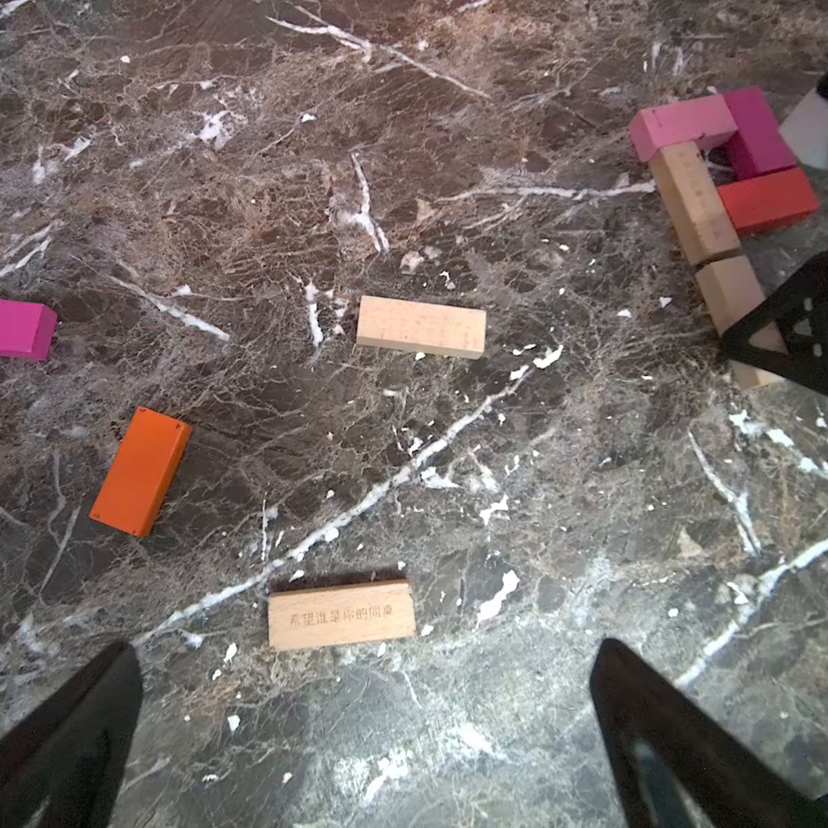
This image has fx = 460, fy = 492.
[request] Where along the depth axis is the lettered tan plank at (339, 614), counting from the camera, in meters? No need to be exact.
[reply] 0.24 m from the camera.
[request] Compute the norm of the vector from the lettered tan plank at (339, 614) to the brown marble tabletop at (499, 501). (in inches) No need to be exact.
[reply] roughly 4 in
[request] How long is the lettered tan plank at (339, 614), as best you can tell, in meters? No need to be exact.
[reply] Looks like 0.07 m.
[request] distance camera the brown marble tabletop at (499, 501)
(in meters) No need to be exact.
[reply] Somewhere near 0.27 m.
